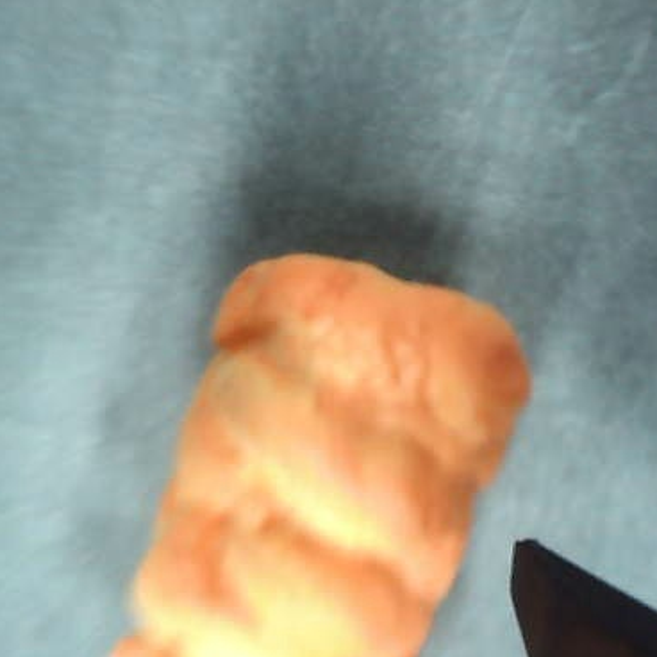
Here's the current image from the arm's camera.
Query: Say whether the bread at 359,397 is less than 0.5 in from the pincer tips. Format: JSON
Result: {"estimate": false}
